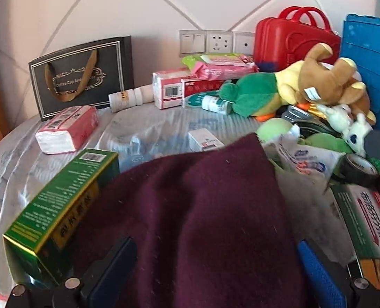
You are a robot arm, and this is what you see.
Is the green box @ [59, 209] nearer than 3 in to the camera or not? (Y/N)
N
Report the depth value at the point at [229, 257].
104 mm
